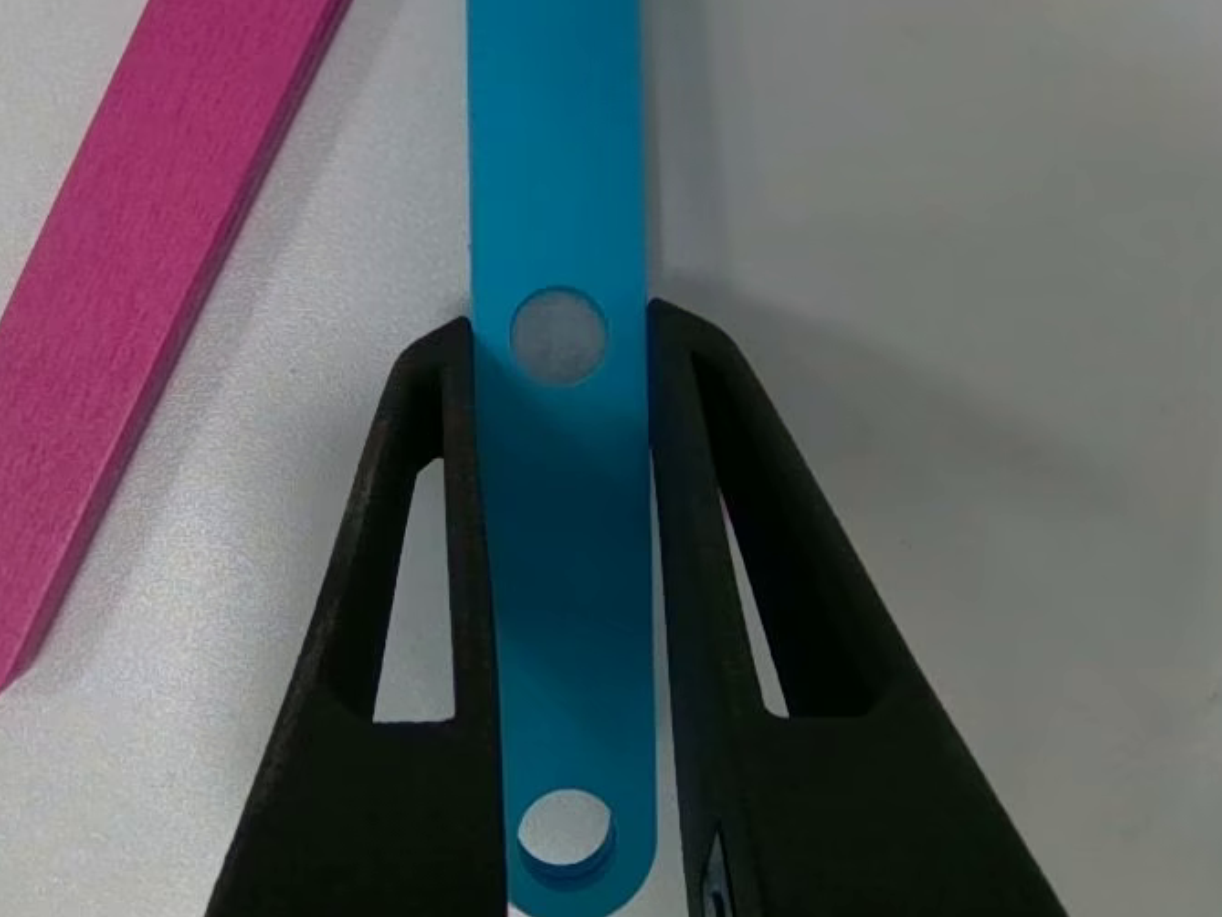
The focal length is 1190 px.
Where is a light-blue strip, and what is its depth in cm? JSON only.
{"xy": [559, 192], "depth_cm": 12.4}
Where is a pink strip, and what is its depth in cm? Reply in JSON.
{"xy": [167, 210], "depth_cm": 12.9}
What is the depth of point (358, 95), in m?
0.133
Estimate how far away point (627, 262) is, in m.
0.124
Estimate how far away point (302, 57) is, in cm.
12.8
